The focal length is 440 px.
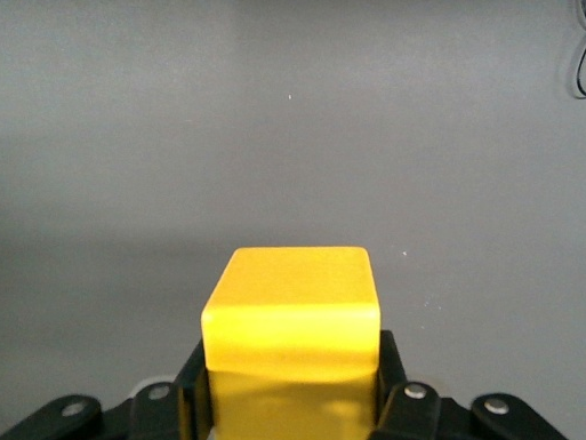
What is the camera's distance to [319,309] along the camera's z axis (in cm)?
12.8

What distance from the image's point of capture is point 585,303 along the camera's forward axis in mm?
538

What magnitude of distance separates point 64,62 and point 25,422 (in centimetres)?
53.0

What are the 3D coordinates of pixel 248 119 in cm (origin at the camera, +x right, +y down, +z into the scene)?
(-5.3, -12.0, 52.7)

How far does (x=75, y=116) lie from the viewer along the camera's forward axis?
54.9 cm

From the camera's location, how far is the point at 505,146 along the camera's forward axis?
0.50 meters

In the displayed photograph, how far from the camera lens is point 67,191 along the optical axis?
57.3 cm

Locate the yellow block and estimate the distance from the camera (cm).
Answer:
(290,343), 13.1 cm

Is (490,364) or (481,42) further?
(490,364)

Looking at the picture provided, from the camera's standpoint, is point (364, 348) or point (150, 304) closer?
point (364, 348)

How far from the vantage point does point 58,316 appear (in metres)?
0.62

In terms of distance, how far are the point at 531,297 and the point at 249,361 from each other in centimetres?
52.0

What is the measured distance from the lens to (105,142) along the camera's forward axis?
0.55 meters

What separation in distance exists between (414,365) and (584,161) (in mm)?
329

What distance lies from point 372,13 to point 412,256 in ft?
0.96

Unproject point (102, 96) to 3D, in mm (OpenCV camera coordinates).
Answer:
(-230, -149, 539)

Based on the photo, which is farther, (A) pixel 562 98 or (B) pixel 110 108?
(B) pixel 110 108

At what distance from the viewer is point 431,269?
21.57 inches
